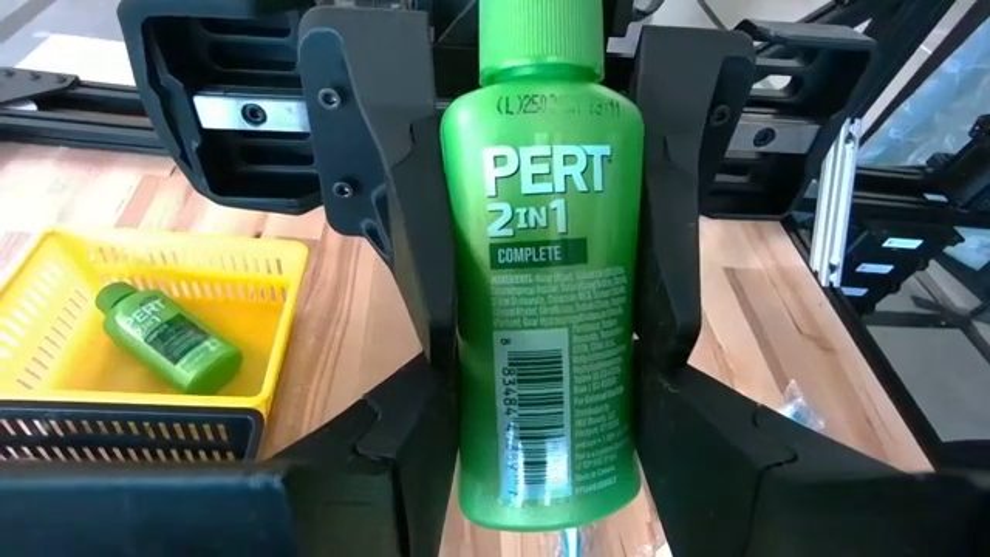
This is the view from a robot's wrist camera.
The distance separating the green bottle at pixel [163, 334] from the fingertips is 11.0in.
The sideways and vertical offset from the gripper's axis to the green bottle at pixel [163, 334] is 8.2in to the left and 2.9in down.
